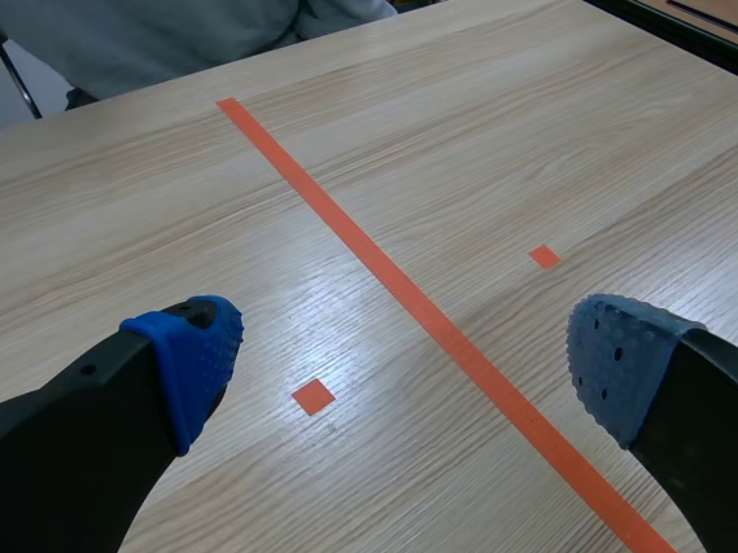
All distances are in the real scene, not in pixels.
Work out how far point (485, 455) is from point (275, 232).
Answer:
22.6 cm
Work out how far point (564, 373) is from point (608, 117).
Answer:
32.1 cm
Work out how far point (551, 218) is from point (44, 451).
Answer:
42.3 cm
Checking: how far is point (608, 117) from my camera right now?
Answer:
53.1 cm
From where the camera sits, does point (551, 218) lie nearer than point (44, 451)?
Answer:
No
